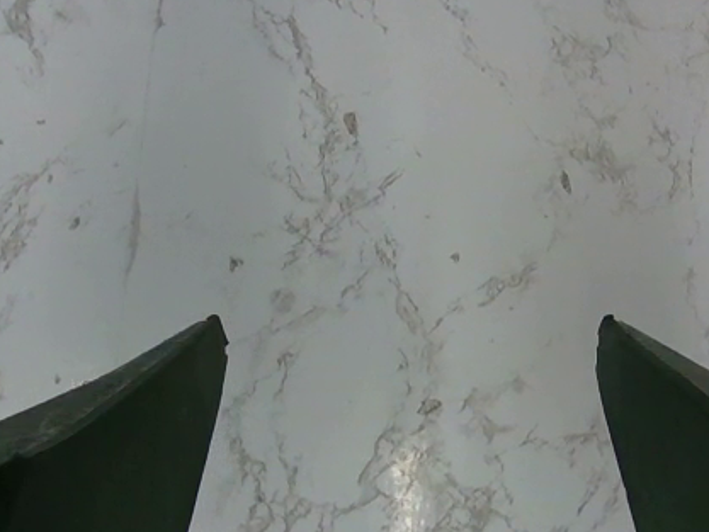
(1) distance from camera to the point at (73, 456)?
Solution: 3.5 inches from the camera.
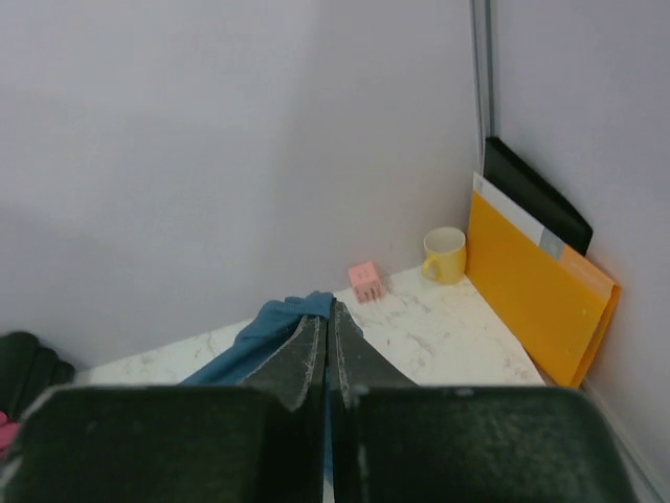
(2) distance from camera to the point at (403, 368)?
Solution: 29.6 inches from the camera.
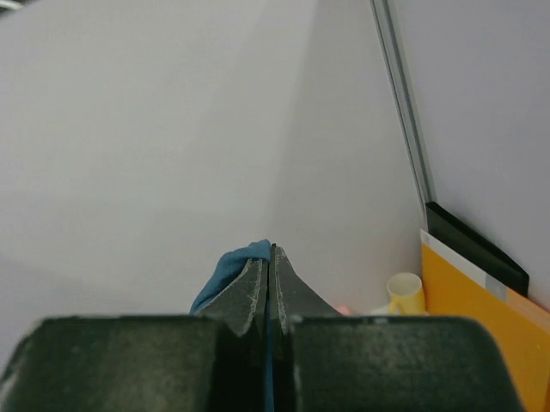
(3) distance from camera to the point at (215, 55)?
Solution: 24.2 inches from the camera.
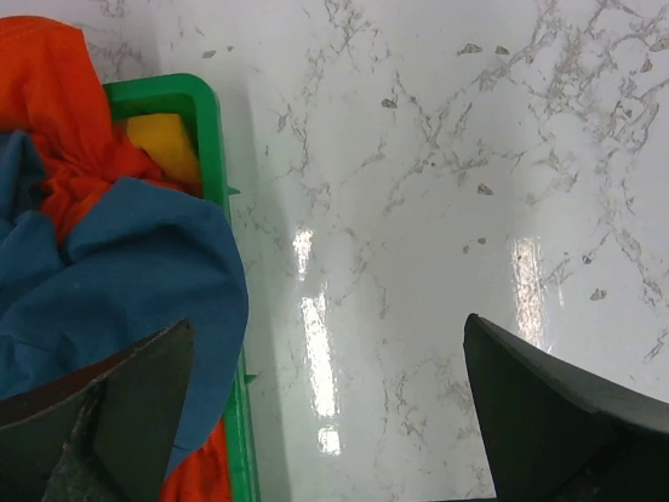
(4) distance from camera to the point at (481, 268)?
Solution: 12.6 inches from the camera.
